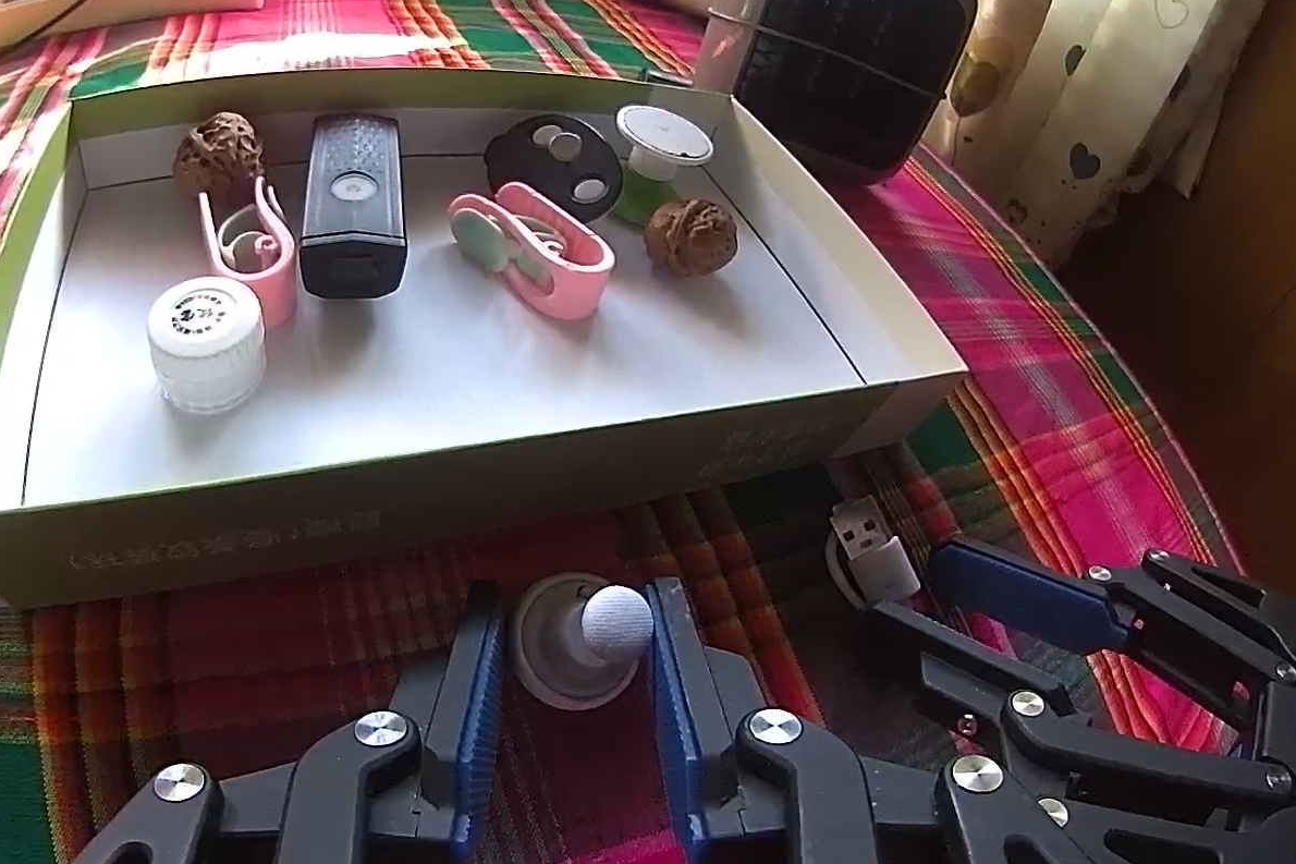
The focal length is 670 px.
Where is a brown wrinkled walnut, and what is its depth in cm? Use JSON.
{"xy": [689, 240], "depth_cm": 19.5}
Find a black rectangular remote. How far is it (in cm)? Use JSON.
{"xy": [352, 207], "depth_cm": 15.8}
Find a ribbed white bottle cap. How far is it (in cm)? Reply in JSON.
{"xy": [205, 343], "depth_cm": 12.5}
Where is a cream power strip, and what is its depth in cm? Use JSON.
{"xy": [83, 0], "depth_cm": 23.0}
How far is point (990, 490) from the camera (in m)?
0.195
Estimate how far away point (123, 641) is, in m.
0.104
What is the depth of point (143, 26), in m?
0.253
